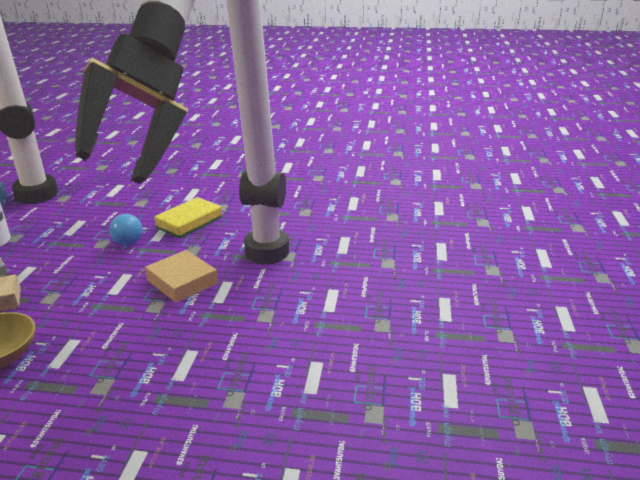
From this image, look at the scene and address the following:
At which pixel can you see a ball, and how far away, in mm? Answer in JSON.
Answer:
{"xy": [125, 229], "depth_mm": 1030}

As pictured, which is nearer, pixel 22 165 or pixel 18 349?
pixel 18 349

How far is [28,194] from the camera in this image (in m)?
1.206

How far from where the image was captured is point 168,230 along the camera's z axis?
3.592ft

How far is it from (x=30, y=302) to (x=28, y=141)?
421 millimetres

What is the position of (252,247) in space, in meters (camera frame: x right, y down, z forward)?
(-0.114, 0.013, 0.989)

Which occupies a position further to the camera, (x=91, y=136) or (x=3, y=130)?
(x=3, y=130)

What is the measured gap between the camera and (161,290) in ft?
3.056

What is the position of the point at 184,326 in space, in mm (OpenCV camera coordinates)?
(-198, 126, 855)

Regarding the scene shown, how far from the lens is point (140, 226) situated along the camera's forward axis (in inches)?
41.47

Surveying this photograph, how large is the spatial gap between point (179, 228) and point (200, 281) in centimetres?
18.6

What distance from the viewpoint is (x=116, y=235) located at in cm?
103.2

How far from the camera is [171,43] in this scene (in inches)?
21.34

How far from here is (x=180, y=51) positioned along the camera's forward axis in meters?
2.543

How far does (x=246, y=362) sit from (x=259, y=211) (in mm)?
279

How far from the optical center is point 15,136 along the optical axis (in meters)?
1.152

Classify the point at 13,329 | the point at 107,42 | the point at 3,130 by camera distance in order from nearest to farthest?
the point at 13,329, the point at 3,130, the point at 107,42

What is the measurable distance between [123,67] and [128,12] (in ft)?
9.825
